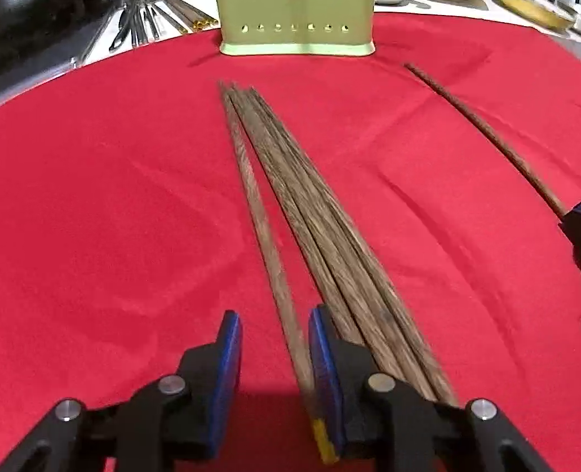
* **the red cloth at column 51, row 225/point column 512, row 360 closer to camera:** point column 512, row 360
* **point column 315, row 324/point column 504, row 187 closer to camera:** point column 315, row 324
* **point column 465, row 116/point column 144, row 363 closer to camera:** point column 144, row 363
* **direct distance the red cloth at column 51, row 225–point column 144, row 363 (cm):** 10.8
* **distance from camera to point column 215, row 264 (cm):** 14.9
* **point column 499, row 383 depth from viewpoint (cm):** 11.2
